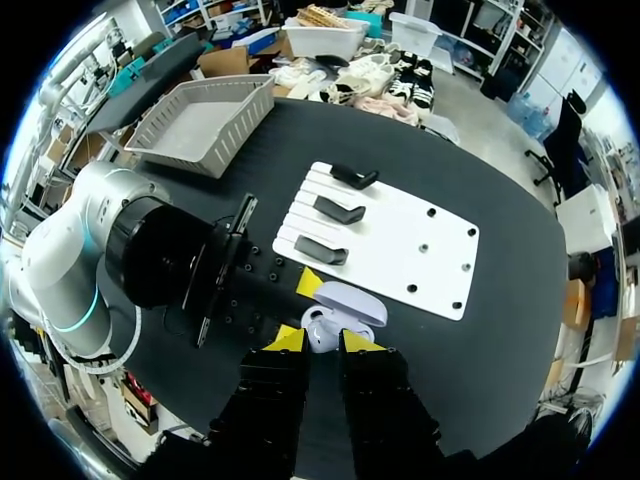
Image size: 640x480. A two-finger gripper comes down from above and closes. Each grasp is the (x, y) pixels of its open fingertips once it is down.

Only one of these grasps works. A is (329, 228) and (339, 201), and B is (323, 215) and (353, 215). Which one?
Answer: A

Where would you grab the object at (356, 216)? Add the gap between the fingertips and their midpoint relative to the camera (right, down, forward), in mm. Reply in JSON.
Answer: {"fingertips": [[333, 228], [343, 203]], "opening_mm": 41, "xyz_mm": [19, -49, 289]}

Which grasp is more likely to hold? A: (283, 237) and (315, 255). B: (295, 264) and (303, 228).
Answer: B

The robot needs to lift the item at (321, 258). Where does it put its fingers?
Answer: [[315, 269], [326, 240]]

